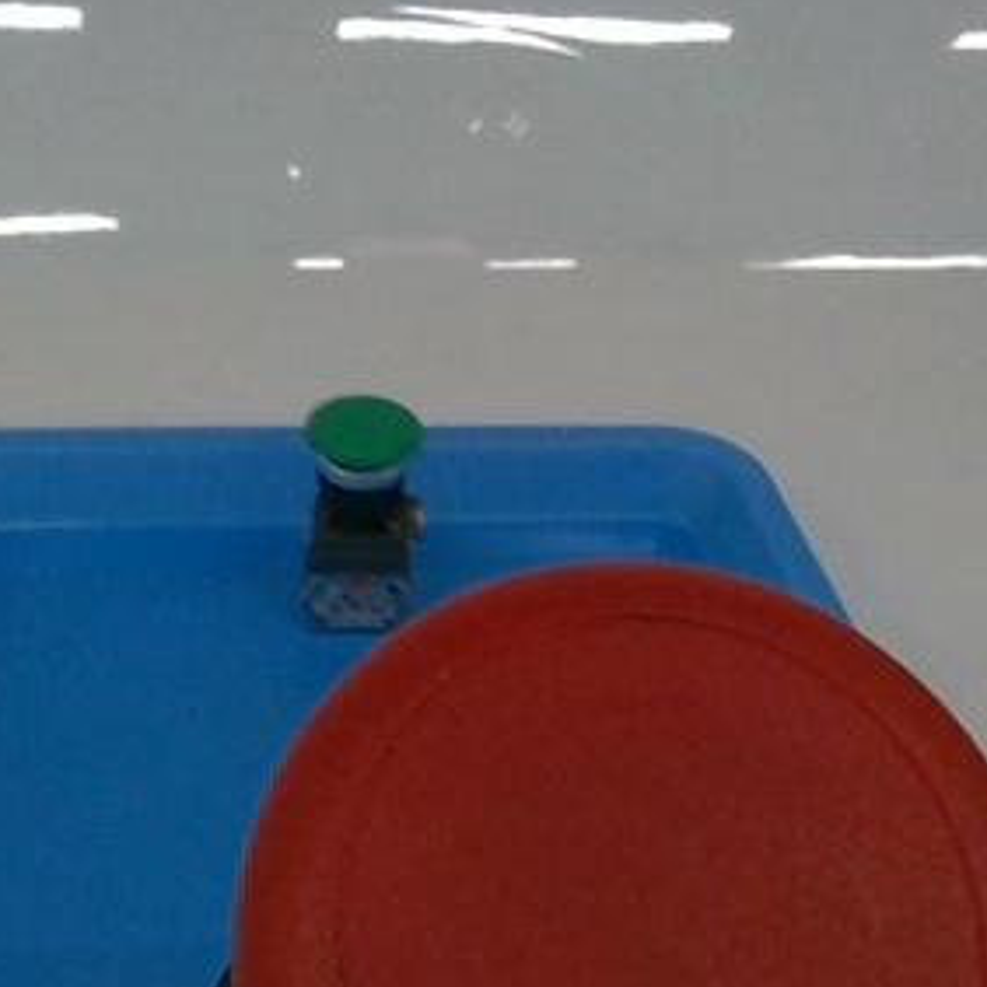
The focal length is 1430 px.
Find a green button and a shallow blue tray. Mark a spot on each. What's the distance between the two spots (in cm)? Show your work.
Green button: at (362, 432), depth ~ 44.7 cm
Shallow blue tray: at (57, 673), depth ~ 45.4 cm
Gap in the image plane ~ 12.4 cm
Depth gap = 45.4 - 44.7 = 0.7 cm
Straight-line distance = sqrt(gap in the image plane**2 + depth gap**2) = sqrt(12.4**2 + 0.7**2) = 12.4 cm
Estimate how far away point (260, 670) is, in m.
0.462
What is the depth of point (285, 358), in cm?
64.6
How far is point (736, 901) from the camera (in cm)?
6.4
